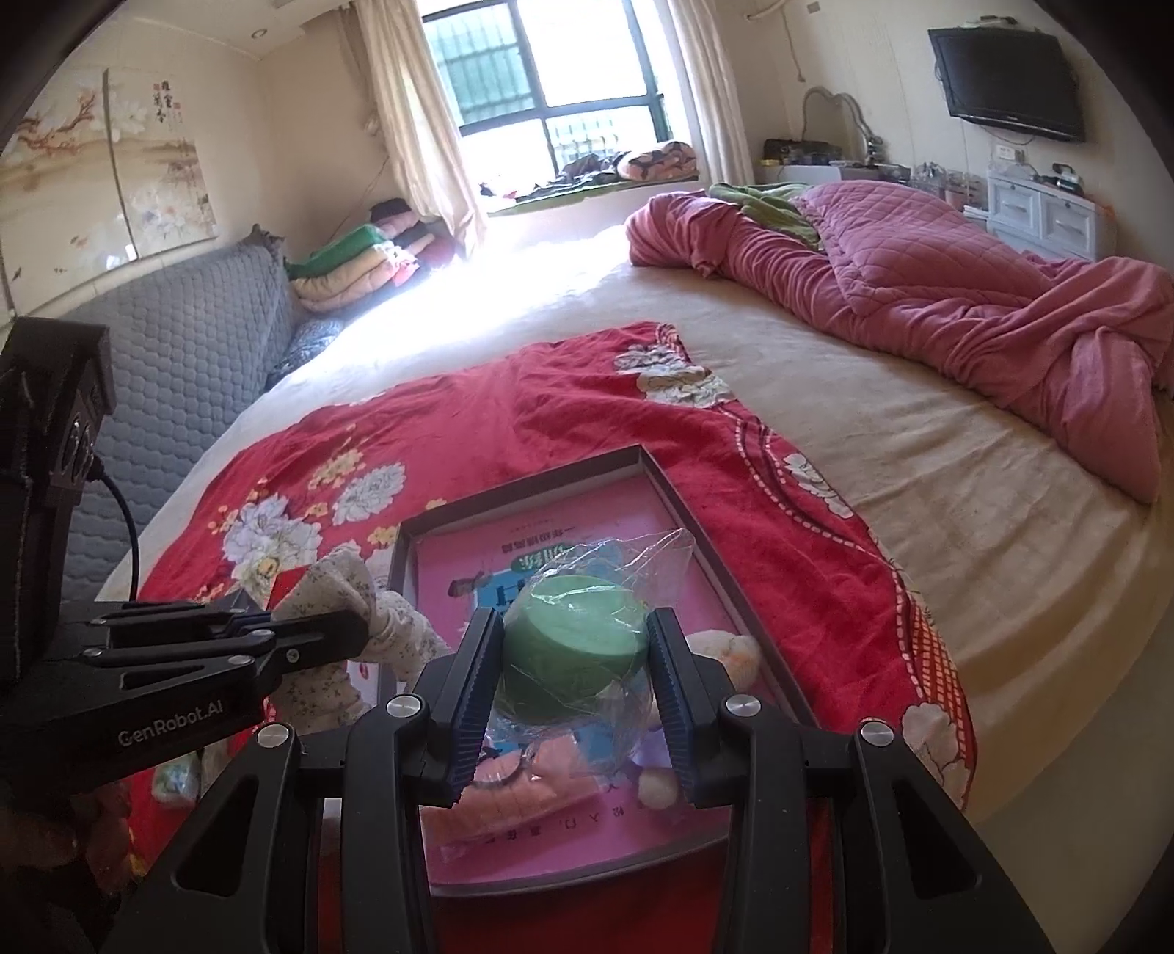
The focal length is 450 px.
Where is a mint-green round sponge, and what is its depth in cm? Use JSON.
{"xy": [577, 634], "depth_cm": 11.1}
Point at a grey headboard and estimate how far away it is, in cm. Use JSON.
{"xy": [205, 339], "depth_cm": 97.0}
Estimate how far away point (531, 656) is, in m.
0.110
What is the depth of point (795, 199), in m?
0.830
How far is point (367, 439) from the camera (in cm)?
60.8
